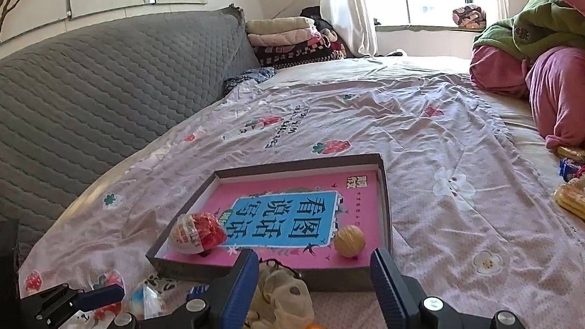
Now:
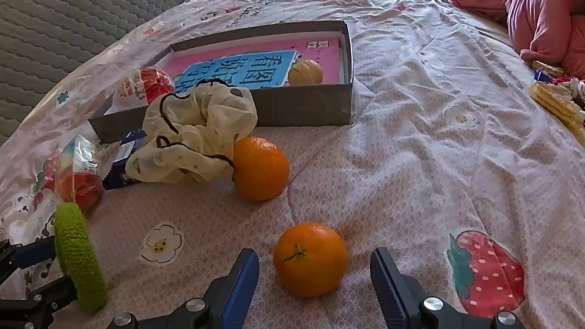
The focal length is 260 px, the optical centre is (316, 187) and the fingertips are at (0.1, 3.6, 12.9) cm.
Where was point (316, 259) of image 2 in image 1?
out of view
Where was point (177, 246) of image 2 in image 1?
out of view
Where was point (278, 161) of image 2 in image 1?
out of view
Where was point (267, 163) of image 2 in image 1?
out of view
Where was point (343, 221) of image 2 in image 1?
out of view
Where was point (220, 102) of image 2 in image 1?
[283, 305]
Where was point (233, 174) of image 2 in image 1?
out of view
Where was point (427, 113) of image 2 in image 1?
[458, 263]
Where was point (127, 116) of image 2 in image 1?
[187, 264]
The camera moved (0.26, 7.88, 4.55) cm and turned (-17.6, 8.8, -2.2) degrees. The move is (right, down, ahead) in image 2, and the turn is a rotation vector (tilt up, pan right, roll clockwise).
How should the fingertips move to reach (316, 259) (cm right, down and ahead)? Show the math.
In image 1: out of view, so can't triangulate
Depth ≈ 12.0 cm
Right of the camera = (x - centre x) · depth / focal length = (316 - 316) · 12.0 / 260 = 0.0 cm
Down from the camera = (y - centre y) · depth / focal length = (259 - 187) · 12.0 / 260 = 3.3 cm
From the fingertips = (right, down, depth) - fingertips = (0.0, 3.3, 12.0) - (0.1, 3.6, 12.9) = (-0.1, -0.3, -0.9) cm
Between the fingers? yes
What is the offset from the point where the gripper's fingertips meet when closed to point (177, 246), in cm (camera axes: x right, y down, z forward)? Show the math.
In image 1: out of view, so can't triangulate
Depth ≈ 14.8 cm
Right of the camera ≈ -9.0 cm
Down from the camera ≈ 3.8 cm
From the fingertips = (right, down, depth) - fingertips = (-9.0, 3.8, 14.8) - (0.1, 3.6, 12.9) = (-9.1, 0.2, 1.9) cm
Between the fingers? no
